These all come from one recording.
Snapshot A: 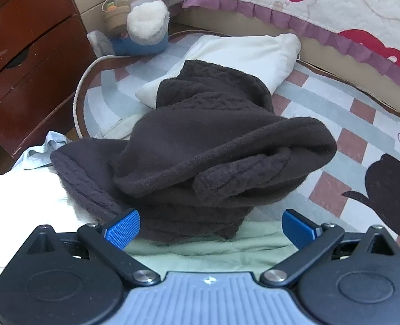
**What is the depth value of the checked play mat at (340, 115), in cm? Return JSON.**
{"result_cm": 44.6}

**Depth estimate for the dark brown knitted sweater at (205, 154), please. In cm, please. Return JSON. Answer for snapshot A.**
{"result_cm": 24.7}

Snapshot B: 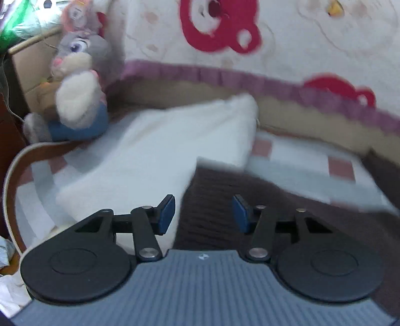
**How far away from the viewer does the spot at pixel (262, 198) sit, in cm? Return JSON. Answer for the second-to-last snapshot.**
{"result_cm": 26.6}

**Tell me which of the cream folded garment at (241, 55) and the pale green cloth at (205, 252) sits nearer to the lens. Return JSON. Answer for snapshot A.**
{"result": "pale green cloth"}

